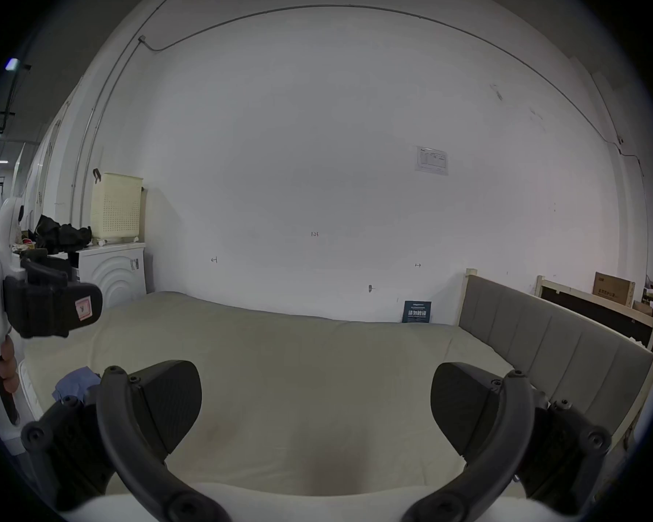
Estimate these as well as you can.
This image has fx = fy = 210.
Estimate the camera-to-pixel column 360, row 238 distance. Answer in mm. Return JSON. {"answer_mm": 1139}
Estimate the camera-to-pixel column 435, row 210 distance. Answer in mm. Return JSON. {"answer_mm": 1097}
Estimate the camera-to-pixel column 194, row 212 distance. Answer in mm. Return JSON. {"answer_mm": 1173}
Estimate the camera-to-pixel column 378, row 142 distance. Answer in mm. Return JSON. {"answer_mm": 1065}
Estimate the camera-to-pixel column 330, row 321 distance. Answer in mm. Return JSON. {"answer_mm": 1106}
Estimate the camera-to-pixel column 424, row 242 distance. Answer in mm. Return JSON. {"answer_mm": 1122}
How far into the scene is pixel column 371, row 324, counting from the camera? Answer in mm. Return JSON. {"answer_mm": 1086}
